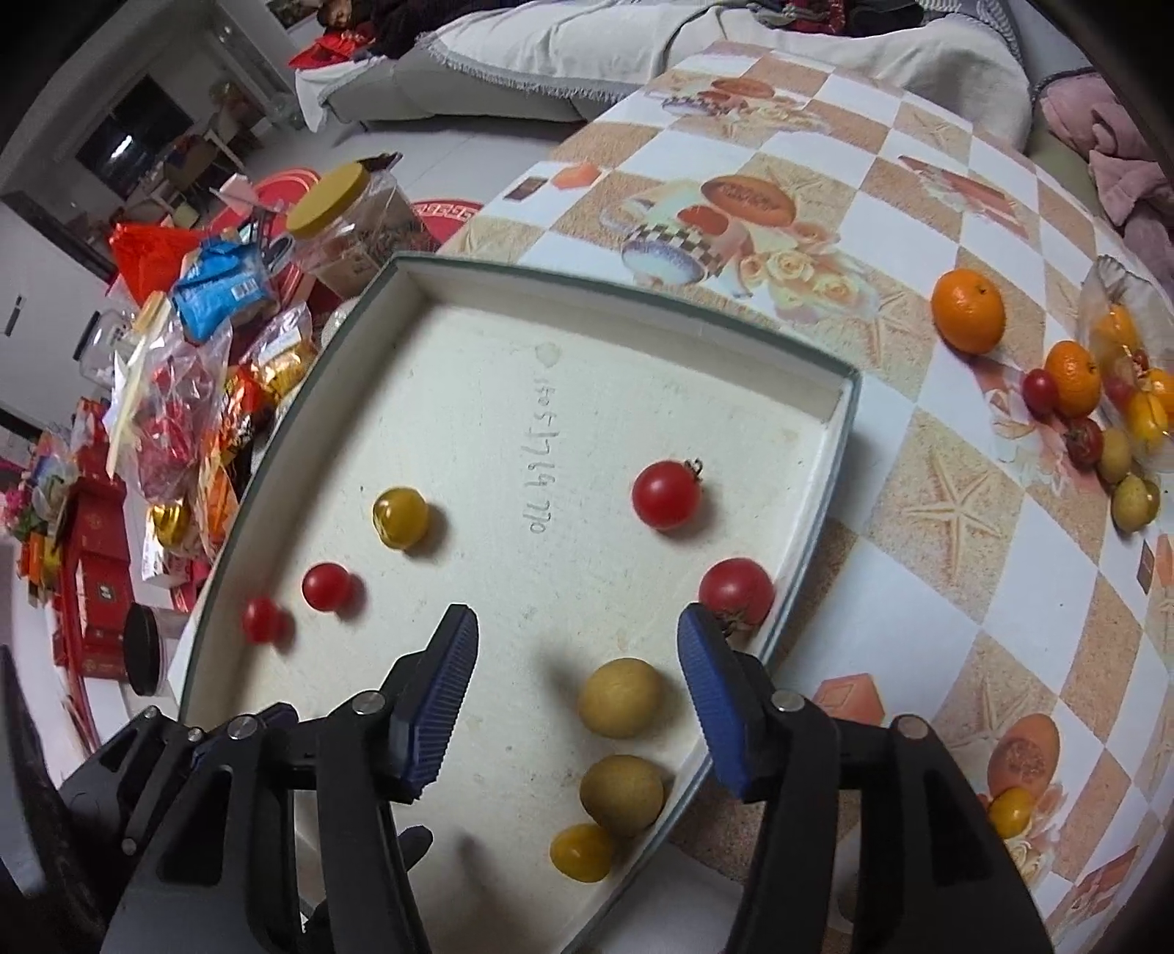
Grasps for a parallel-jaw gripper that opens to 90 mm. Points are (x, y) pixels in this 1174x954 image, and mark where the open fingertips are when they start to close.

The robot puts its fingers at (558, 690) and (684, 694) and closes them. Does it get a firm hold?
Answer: Yes

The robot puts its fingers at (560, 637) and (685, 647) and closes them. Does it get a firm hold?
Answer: No

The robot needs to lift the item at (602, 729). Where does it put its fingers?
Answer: [[535, 685], [709, 699]]

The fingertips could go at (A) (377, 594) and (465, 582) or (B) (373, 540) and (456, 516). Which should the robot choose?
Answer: B

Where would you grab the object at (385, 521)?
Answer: [[390, 578], [434, 470]]

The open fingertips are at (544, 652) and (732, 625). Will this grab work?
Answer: No

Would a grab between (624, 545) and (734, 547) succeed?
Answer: No

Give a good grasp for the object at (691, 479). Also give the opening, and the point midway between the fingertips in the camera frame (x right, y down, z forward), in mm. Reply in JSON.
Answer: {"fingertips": [[602, 510], [730, 495]], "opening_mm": 44, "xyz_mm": [30, 1, 150]}

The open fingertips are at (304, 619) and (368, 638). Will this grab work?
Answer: No

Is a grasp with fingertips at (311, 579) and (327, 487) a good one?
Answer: No

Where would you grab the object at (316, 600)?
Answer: [[332, 638], [345, 540]]

